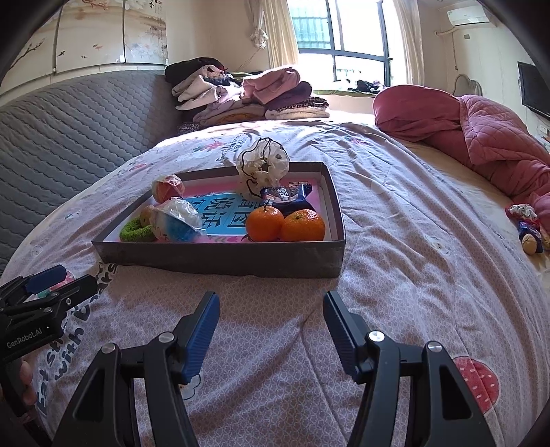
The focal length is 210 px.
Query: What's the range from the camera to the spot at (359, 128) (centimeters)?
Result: 61.9 centimetres
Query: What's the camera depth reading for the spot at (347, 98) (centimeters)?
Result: 219.0 centimetres
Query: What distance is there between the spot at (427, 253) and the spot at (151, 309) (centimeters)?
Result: 26.8 centimetres
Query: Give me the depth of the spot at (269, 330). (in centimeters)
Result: 13.8 centimetres
